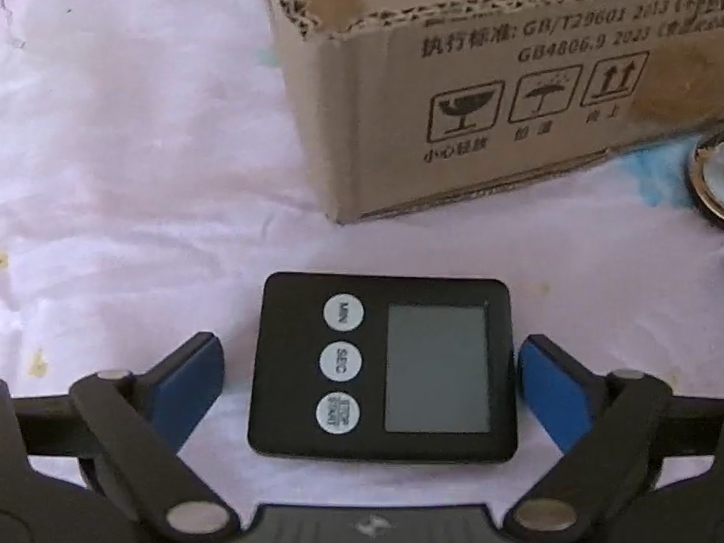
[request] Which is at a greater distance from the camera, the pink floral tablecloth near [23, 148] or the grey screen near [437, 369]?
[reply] The pink floral tablecloth
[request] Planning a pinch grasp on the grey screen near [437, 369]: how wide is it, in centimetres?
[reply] 2.6 centimetres
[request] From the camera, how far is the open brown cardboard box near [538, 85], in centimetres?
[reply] 14.8 centimetres
